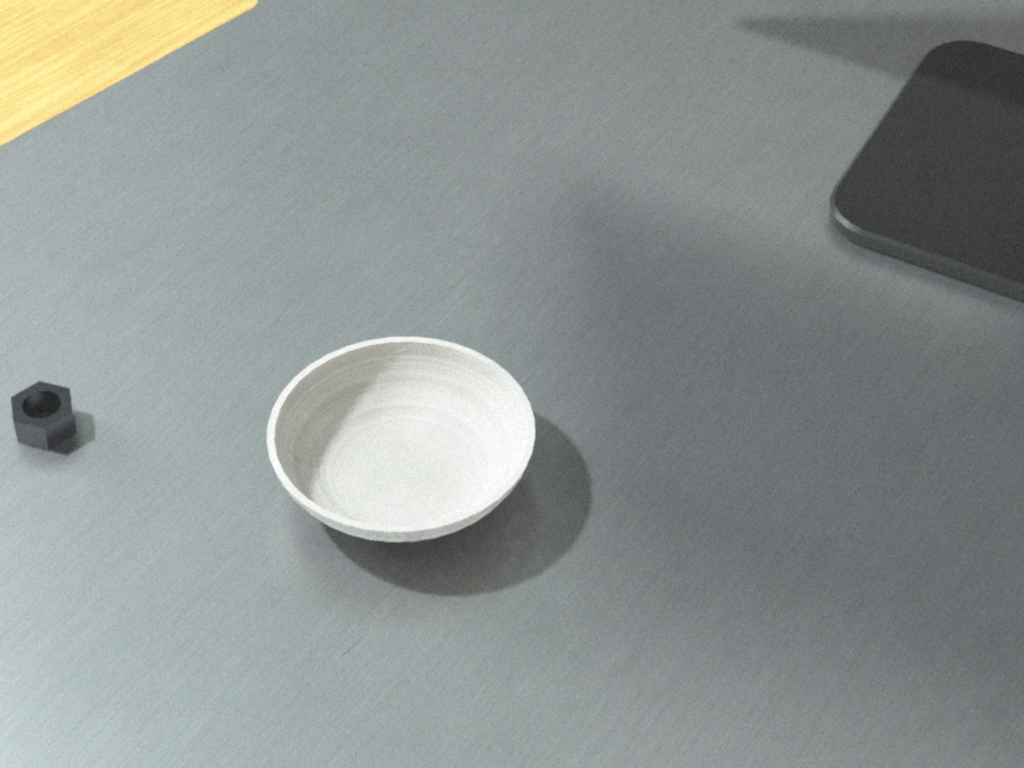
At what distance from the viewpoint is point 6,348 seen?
102.1 centimetres

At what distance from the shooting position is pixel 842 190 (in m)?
1.08

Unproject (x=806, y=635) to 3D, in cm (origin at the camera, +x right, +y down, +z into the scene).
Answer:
(11.9, 10.2, 90.5)

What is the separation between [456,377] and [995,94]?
0.34 m

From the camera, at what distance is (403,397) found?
0.99 m

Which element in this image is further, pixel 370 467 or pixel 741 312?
pixel 741 312

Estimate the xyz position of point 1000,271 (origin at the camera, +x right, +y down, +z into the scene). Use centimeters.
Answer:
(22.7, -5.2, 104.2)

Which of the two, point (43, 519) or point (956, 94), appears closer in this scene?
point (43, 519)

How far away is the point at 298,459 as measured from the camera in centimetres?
95.4

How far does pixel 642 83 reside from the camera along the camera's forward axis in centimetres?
115.7

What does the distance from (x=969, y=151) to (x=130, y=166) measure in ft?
1.36

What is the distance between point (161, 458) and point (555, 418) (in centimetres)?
17.3

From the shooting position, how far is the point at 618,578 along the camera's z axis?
36.44 inches

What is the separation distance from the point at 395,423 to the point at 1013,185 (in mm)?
332

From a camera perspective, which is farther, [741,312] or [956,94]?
[956,94]

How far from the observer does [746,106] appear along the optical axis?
1144 millimetres

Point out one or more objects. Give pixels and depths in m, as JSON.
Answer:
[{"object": "nut", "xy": [39, 404], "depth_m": 0.988}]

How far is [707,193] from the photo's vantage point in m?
1.10
